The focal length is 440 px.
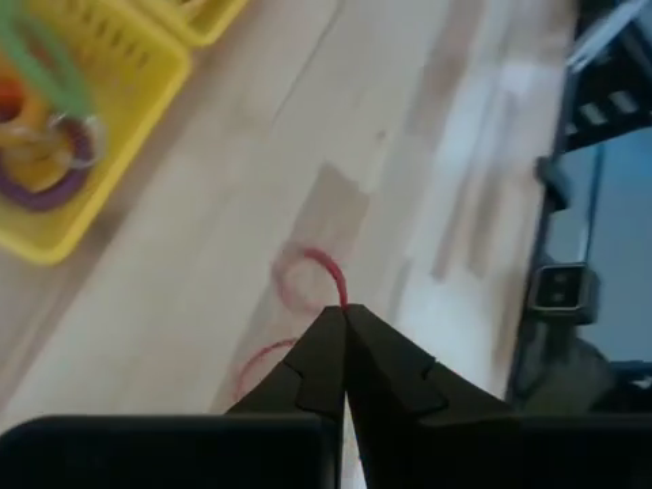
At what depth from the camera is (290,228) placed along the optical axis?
11.04 inches

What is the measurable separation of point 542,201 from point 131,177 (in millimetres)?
391

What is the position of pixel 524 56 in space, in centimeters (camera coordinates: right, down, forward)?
(21.6, -20.4, 48.6)

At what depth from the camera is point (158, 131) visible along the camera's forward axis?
0.797 ft

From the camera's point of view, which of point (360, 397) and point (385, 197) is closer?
point (360, 397)

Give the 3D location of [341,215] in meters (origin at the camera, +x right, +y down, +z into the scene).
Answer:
(0.010, -0.020, 0.305)

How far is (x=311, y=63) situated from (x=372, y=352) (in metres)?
0.279

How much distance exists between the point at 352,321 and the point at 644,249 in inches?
118.96

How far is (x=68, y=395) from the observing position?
197 mm

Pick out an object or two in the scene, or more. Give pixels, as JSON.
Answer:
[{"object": "red band", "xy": [337, 302]}]

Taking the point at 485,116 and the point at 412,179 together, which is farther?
the point at 485,116

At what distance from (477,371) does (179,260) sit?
0.823 feet

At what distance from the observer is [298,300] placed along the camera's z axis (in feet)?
0.901

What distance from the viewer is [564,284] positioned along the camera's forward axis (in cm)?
38.1

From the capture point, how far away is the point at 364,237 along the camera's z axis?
1.030 ft

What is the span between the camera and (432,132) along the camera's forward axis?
1.232ft

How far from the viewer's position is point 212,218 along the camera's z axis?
25.2 centimetres

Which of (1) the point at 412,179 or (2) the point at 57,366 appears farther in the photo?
(1) the point at 412,179
